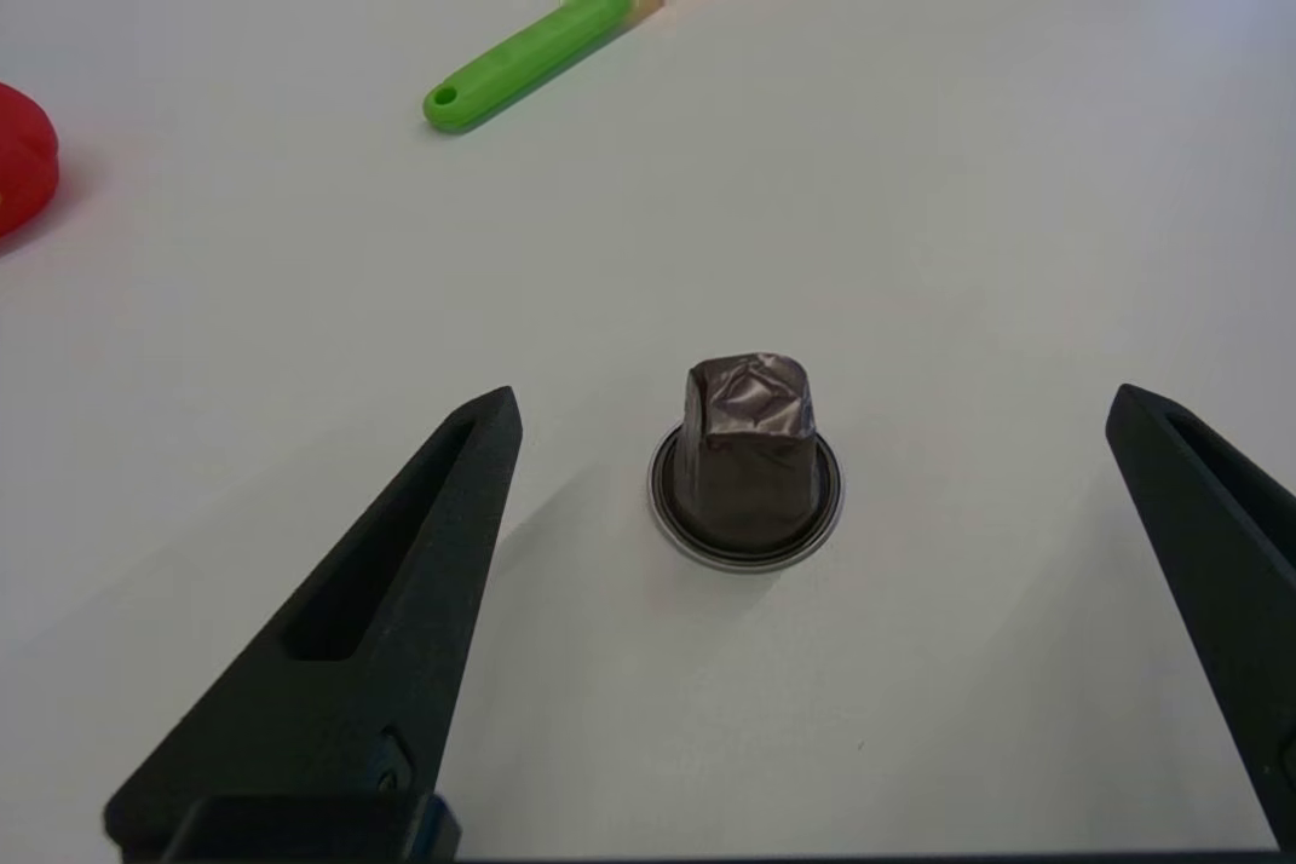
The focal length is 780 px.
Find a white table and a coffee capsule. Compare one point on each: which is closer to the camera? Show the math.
White table: pixel (1069, 182), depth ≈ 20.7 cm
Coffee capsule: pixel (747, 474), depth ≈ 12.9 cm
Depths: 12.9 < 20.7
Closer: coffee capsule
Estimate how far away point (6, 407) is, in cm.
15.6
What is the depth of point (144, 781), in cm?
6.2
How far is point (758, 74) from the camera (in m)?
0.235
